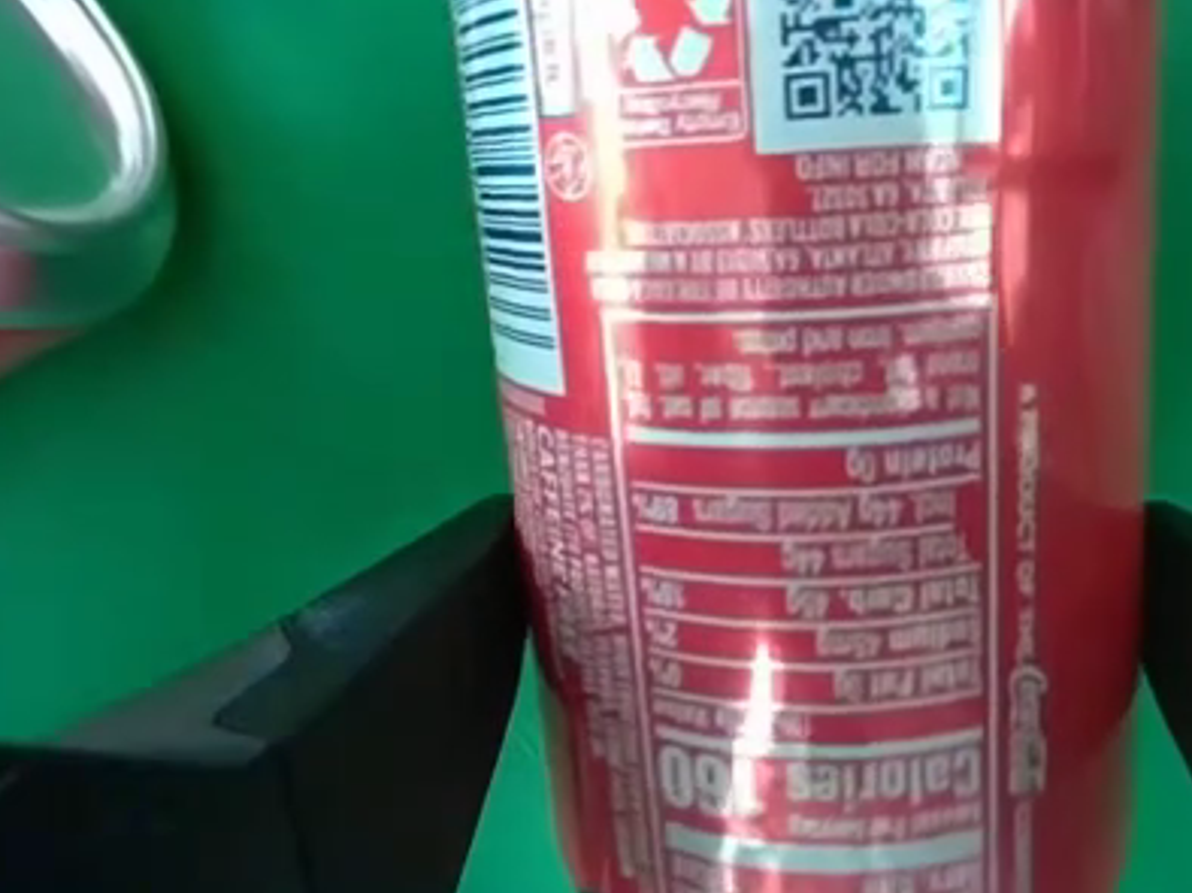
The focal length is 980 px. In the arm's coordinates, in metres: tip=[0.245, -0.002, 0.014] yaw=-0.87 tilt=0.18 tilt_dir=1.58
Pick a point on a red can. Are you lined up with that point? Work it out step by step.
Red can: at (824, 331)
Where the gripper would land: (831, 540)
Error right in the image: about 0.001 m
Error up in the image: about 0.031 m
Image right, in the arm's axes = (cos(yaw), sin(yaw)) = (cos(-0.87), sin(-0.87)) = (0.645, -0.764)
Image up, in the arm's axes = (-sin(yaw), cos(yaw)) = (0.764, 0.645)
Move = error right * image right + error up * image up = 0.001 * (0.645, -0.764) + 0.031 * (0.764, 0.645) = (0.024, 0.019) m
New position = tip + move = (0.245, -0.002) + (0.024, 0.019) = (0.269, 0.017) m
Distance to move = sqrt(0.024^2 + 0.019^2) = 0.031 m
Lined up (within 0.02 m)? 0.031 >= 0.02, so no
